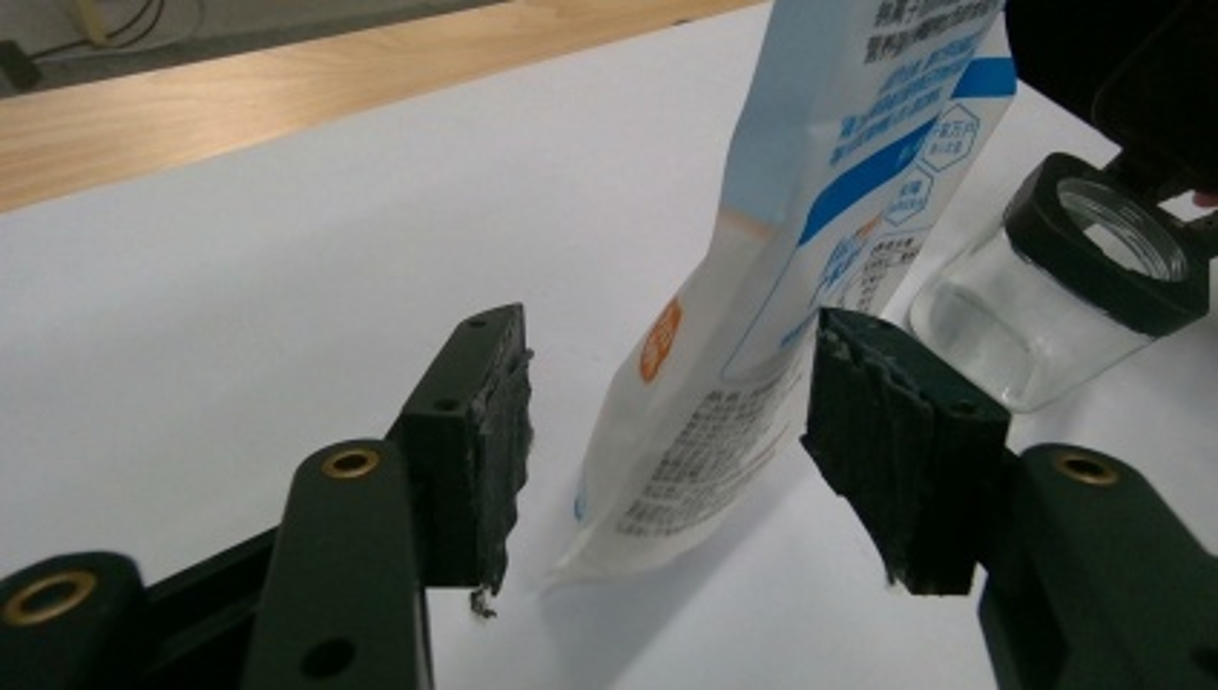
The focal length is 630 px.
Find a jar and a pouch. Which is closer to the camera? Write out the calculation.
Jar: pixel (1064, 288), depth ~ 24.0 cm
Pouch: pixel (805, 245), depth ~ 10.5 cm
Depths: 10.5 < 24.0
Closer: pouch
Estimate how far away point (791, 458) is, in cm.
23.8
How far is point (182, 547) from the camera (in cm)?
16.6
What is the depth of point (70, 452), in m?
0.17
